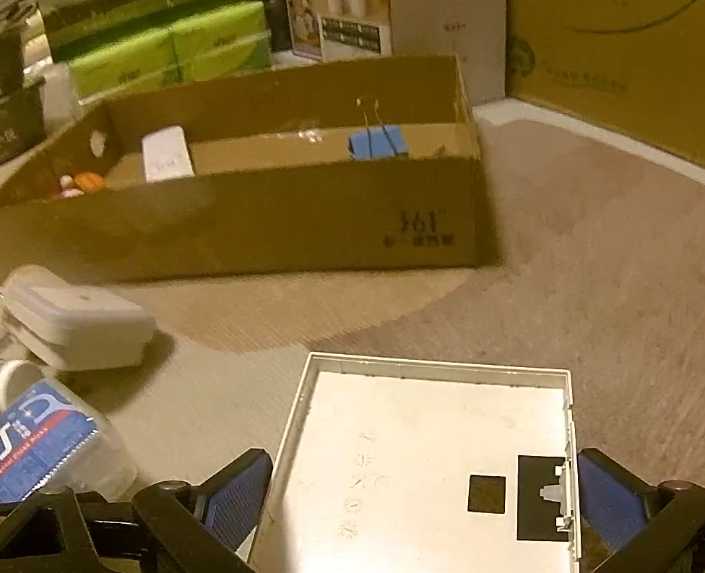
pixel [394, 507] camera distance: 12.9 cm
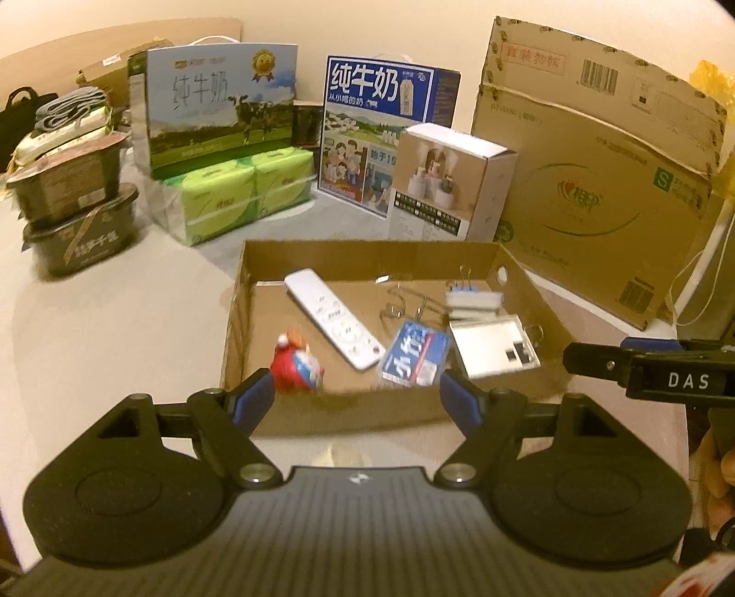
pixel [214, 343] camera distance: 32.8 cm
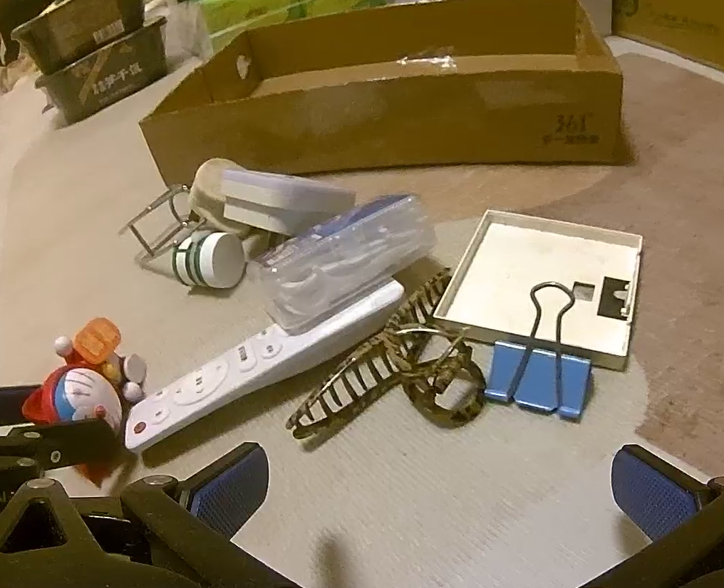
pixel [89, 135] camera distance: 57.9 cm
